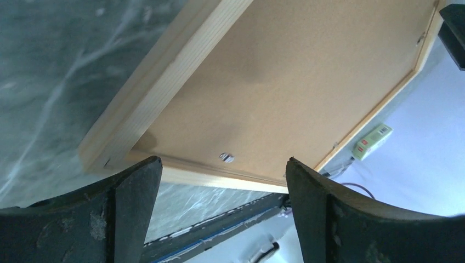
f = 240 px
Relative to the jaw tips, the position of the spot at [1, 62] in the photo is higher.
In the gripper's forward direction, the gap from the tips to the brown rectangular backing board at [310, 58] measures 0.10 m.
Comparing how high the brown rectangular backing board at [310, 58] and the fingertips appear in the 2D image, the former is higher.
